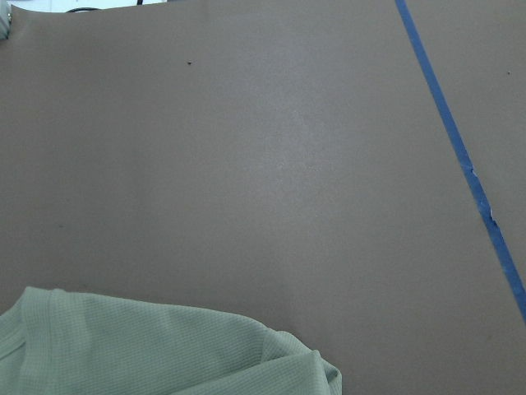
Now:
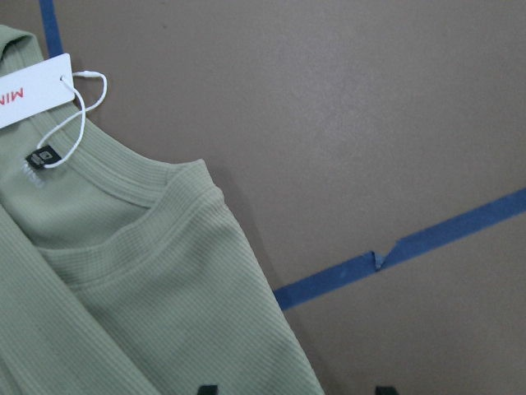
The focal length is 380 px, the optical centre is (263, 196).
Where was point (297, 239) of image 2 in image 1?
out of view
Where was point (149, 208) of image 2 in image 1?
out of view
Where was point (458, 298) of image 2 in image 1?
out of view
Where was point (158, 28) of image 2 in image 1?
[54, 227]
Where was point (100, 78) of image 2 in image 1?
out of view
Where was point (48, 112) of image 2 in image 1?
out of view
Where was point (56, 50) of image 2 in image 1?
out of view
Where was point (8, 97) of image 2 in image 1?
out of view
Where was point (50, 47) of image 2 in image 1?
out of view
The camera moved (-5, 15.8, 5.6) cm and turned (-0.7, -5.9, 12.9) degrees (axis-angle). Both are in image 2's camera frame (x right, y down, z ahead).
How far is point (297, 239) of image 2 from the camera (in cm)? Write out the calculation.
Same point in image 1: out of view, so can't triangulate
Depth by eye ~ 17.8 cm
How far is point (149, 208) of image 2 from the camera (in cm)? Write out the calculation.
Same point in image 1: out of view, so can't triangulate
Depth by eye ~ 19.6 cm
